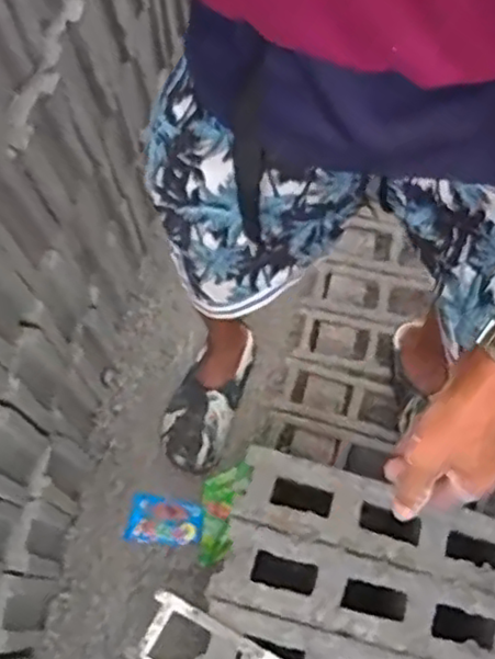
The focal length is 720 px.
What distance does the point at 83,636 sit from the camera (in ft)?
3.807

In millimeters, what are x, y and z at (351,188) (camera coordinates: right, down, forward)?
(97, -131, 661)

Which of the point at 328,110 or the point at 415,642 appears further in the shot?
the point at 415,642

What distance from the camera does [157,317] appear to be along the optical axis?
1.347 meters

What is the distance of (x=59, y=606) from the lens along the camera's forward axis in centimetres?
117.8

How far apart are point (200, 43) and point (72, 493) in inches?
33.39

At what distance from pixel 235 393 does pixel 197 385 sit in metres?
0.068

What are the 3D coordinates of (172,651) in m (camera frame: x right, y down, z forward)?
(-0.109, 0.482, 1.103)

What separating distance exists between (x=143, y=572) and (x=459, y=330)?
2.411 ft

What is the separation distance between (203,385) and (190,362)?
103 millimetres

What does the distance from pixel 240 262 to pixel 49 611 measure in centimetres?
72.0

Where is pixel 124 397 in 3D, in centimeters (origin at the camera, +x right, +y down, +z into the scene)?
(-21.3, 11.9, 129.2)

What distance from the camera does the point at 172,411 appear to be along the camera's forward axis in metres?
1.251

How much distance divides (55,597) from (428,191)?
35.62 inches

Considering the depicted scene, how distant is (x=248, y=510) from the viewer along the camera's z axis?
962 mm

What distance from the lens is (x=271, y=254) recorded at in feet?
2.564

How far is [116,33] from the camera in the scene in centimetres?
99.5

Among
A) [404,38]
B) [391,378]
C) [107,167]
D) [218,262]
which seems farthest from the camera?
[391,378]

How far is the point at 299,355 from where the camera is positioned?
1.244m

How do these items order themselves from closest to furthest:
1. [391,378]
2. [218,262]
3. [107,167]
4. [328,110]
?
[328,110] < [218,262] < [107,167] < [391,378]

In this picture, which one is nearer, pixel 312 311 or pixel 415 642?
pixel 415 642

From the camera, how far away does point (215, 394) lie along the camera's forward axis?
1.207 meters

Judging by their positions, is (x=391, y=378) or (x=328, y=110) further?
(x=391, y=378)
